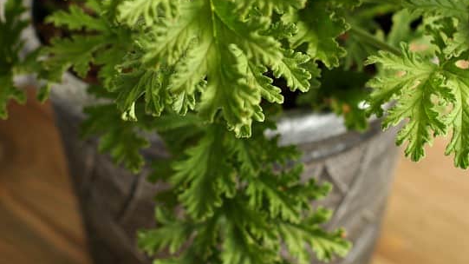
Report the depth value at the gray metal pot @ (137, 195). Answer in centimetres.
It's about 73.0 centimeters away.
